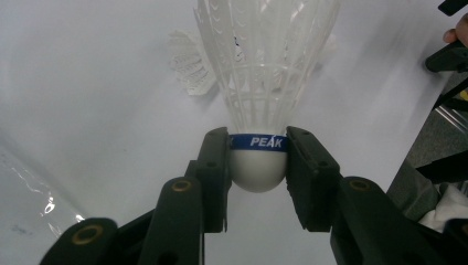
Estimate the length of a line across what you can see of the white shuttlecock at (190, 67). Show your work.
Real size: about 7.3 cm
Opposite edges: (176, 31), (202, 94)
Apparent size = sqrt((202 - 176)^2 + (94 - 31)^2) = 68 px
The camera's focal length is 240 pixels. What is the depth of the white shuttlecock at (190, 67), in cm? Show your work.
Distance from the camera = focal length * real size / apparent size = 240 * 7.3 / 68 = 25.8 cm
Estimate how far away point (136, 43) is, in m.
0.25
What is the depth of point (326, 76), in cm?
29.1
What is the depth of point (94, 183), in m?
0.21
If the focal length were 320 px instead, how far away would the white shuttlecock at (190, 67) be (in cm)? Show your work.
Distance from the camera = focal length * real size / apparent size = 320 * 7.3 / 68 = 34.4 cm
